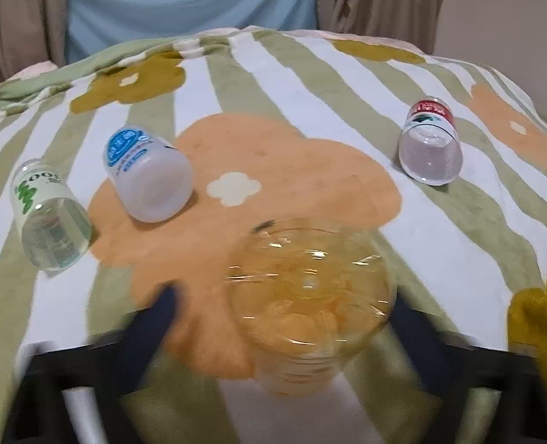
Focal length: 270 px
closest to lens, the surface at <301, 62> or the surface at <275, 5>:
The surface at <301, 62>
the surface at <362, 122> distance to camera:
32.8 centimetres
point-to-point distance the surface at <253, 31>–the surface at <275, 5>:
53.9 centimetres
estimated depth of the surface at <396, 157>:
27.0 centimetres
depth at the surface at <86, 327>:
14.2 centimetres
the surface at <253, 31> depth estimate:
55.7 centimetres
